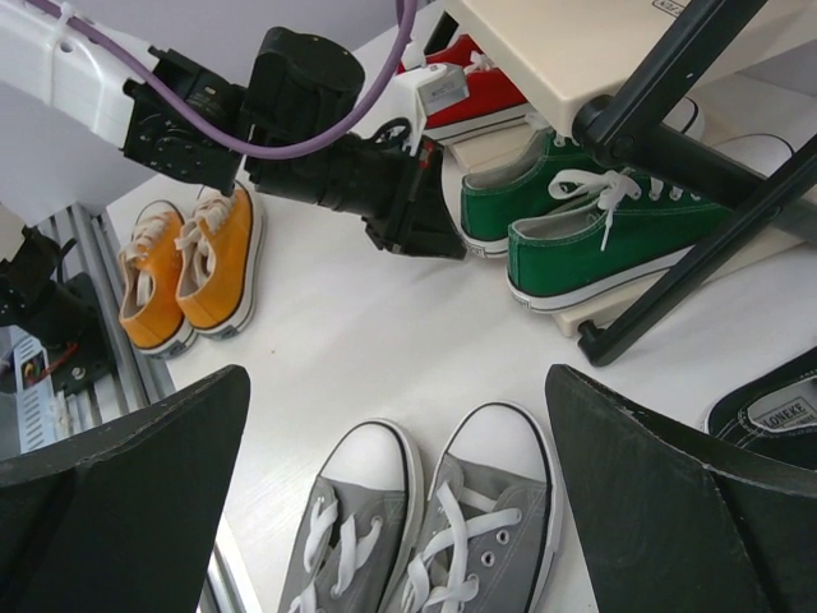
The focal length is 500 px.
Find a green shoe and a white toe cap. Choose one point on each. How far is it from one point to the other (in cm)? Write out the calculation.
Green shoe: at (619, 235), depth ~ 37.2 cm
White toe cap: at (498, 437), depth ~ 34.7 cm
Gap in the image plane ~ 17.3 cm
Depth gap = 37.2 - 34.7 = 2.5 cm
Distance = sqrt(gap in the image plane**2 + depth gap**2) = sqrt(17.3**2 + 2.5**2) = 17.5 cm
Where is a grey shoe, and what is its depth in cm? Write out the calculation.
Position in the image: (492, 524)
Edges: (429, 501), (555, 548)
Apparent span = sqrt((555 - 429)**2 + (548 - 501)**2) = 134 px
Physical span ~ 8.6 cm
Distance = focal length * physical span / apparent span = 500 * 8.6 / 134 = 32.1 cm
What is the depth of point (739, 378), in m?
0.366
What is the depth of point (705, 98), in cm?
54.7
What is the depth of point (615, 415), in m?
0.104
